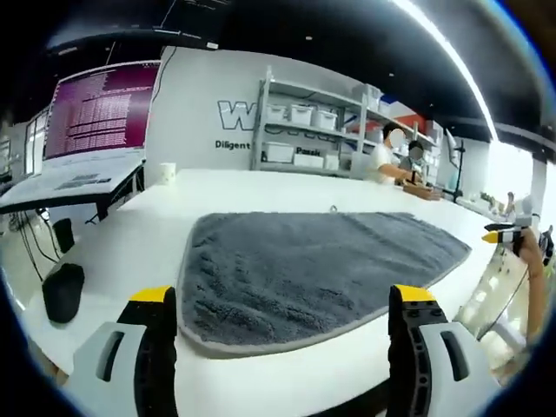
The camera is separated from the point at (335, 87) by 272 centimetres.
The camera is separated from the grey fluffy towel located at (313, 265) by 26 centimetres.
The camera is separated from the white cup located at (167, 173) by 60 centimetres.
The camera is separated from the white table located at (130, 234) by 26 centimetres.
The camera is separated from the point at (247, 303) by 17 centimetres.
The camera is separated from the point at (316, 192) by 74 centimetres.
